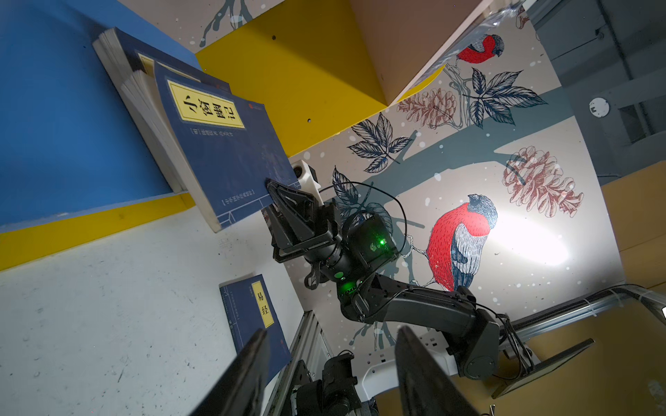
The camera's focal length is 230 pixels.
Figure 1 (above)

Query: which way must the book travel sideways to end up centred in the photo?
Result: right
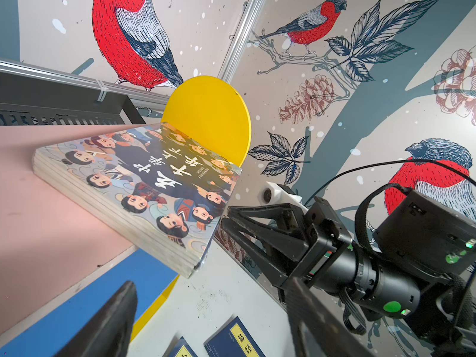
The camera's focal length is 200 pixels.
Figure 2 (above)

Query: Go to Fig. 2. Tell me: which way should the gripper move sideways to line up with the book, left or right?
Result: left
